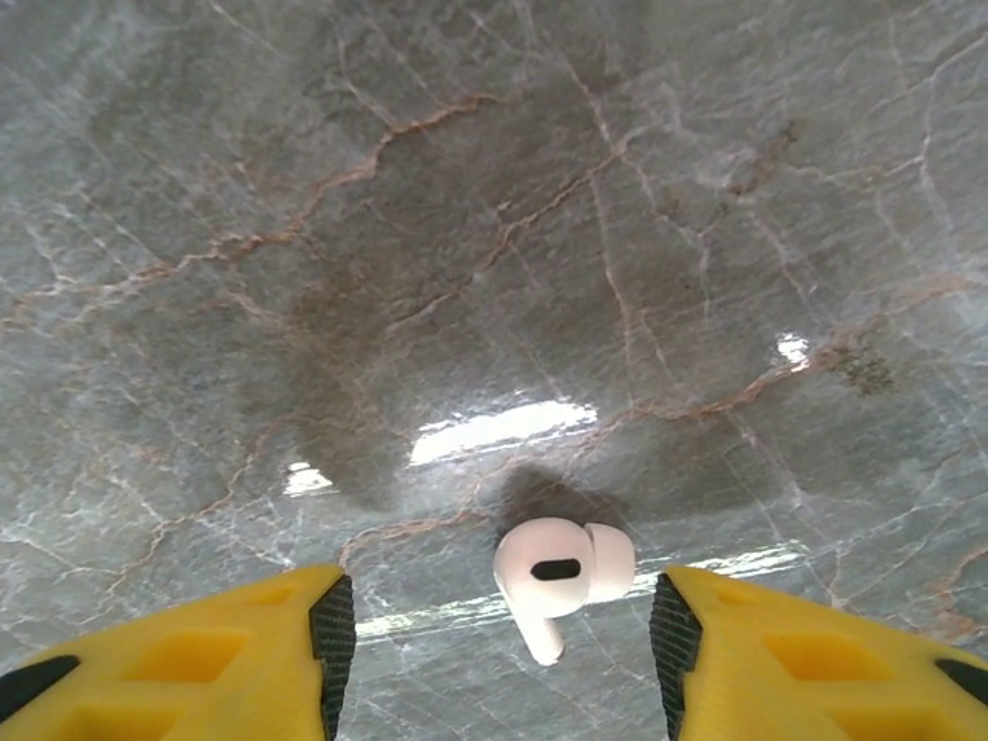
Measured from the fingertips in the gripper frame, the glossy white earbud seen at (559, 575) lies 0.9cm right, 0.3cm up and 0.1cm forward.
